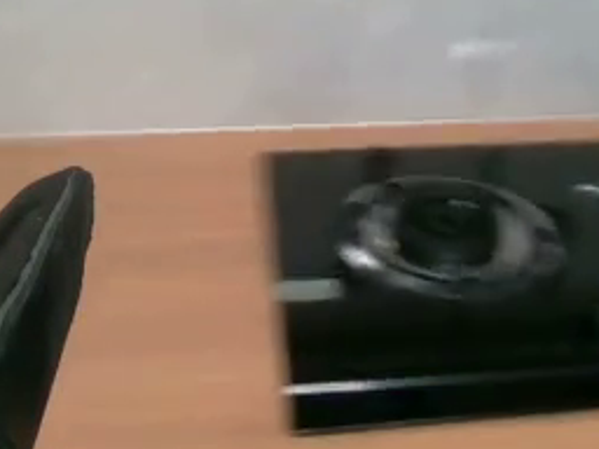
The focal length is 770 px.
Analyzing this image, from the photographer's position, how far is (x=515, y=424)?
56.6cm

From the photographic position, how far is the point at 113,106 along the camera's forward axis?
917 mm

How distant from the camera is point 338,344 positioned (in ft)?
2.069

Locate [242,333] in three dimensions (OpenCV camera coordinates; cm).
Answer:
(-4.8, 9.1, 64.1)

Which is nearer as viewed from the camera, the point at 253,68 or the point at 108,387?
the point at 108,387

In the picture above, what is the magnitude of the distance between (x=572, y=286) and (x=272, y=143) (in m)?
0.393

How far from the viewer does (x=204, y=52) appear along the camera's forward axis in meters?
0.890

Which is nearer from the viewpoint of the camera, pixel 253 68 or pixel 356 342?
pixel 356 342

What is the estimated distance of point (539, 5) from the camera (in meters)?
0.902

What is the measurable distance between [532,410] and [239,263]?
293 millimetres

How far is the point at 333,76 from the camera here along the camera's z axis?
36.51 inches

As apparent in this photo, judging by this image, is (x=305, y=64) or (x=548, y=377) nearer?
(x=548, y=377)

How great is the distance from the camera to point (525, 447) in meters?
0.549

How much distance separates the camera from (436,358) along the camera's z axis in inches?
24.39

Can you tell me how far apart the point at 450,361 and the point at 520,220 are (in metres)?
0.218

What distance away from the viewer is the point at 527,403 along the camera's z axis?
1.911 feet

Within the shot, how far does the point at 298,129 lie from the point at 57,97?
0.950ft

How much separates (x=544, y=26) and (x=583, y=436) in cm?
54.6

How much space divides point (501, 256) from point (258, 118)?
36.9cm

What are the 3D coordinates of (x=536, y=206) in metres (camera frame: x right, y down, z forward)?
(0.250, -0.018, 0.796)

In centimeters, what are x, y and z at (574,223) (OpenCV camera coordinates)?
(28.3, -0.1, 77.6)
